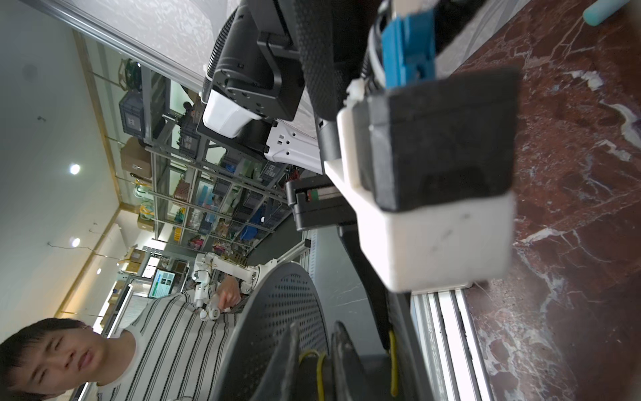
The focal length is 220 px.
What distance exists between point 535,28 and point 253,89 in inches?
20.57

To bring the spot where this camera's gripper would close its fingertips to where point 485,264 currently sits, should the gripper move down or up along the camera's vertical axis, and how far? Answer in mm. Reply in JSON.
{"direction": "up", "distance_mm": 37}

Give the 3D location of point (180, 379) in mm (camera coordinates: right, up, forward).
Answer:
(-429, -539, 733)

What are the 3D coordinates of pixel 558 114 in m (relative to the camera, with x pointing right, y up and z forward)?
(0.353, 0.118, 0.323)

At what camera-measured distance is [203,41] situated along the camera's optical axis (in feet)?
1.88

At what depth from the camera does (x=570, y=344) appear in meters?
0.25

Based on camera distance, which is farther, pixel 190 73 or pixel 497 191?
pixel 190 73

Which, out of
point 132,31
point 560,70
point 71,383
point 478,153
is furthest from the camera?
point 71,383

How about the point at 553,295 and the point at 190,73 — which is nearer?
the point at 553,295

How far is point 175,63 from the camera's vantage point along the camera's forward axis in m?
0.62

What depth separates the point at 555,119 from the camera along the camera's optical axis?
1.064ft

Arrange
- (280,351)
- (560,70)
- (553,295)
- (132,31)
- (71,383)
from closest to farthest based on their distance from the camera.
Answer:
1. (280,351)
2. (553,295)
3. (560,70)
4. (132,31)
5. (71,383)

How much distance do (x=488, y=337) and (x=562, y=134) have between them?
28.2 cm

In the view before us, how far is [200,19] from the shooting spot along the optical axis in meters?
0.54

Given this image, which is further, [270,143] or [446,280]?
[270,143]

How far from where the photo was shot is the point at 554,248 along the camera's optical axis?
0.927 feet

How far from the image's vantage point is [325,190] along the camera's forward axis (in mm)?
127

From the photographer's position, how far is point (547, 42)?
0.37m

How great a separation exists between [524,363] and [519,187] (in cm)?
21.9

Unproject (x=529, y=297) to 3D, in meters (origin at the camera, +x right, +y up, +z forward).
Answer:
(0.278, -0.114, 0.288)

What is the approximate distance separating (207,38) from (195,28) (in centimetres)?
3.0

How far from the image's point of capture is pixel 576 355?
242mm

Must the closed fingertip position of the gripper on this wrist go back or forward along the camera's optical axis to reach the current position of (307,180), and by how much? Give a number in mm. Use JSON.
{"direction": "forward", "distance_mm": 36}

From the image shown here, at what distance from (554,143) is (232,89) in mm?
427

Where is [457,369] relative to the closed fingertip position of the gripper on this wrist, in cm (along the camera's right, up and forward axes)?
(21.5, -17.9, 23.6)

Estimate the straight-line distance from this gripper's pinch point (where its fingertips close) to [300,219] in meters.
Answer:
0.05

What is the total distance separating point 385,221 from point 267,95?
6.02 inches
